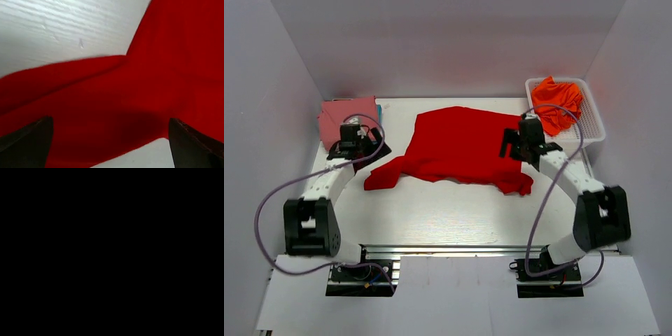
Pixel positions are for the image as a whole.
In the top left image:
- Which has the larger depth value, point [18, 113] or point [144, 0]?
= point [144, 0]
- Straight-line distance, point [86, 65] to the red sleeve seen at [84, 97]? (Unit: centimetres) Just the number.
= 2.9
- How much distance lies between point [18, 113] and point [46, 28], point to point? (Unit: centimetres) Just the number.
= 7.0
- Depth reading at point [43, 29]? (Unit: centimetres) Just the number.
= 16.6
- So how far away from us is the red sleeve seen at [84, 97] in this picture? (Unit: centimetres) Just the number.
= 18.6
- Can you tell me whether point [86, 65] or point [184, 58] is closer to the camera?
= point [86, 65]
